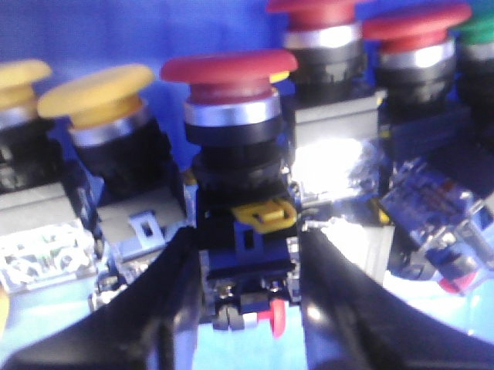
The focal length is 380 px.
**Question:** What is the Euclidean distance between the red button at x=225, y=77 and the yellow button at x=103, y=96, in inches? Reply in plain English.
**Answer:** Going straight from the red button at x=225, y=77 to the yellow button at x=103, y=96 covers 1.5 in.

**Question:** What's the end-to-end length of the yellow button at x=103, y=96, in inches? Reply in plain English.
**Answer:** In real life, the yellow button at x=103, y=96 is about 1.3 in long.

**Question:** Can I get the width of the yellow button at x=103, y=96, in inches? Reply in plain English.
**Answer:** The span of the yellow button at x=103, y=96 from edge to edge is 0.6 in.

